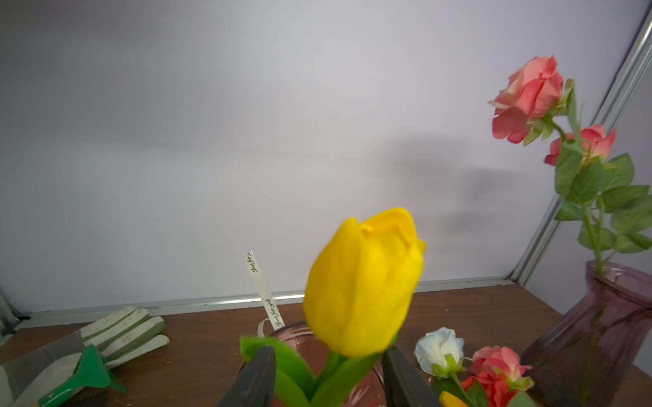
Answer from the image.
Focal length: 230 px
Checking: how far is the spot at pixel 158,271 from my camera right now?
441 mm
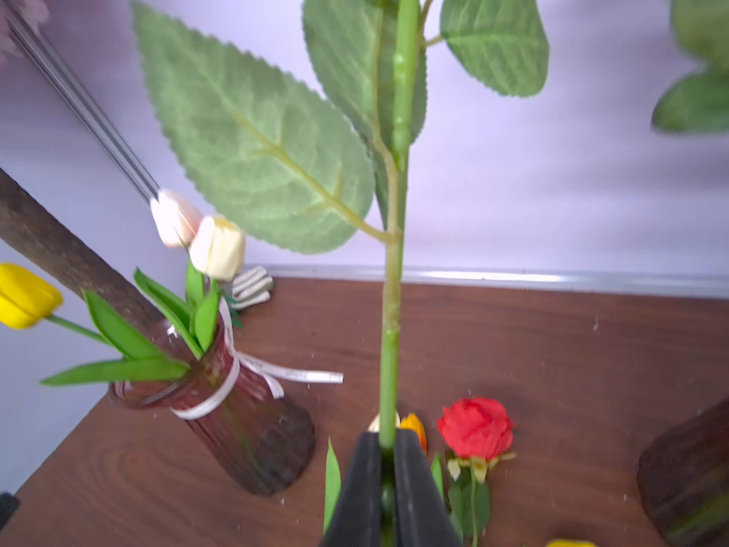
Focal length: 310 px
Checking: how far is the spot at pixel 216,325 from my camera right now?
268 mm
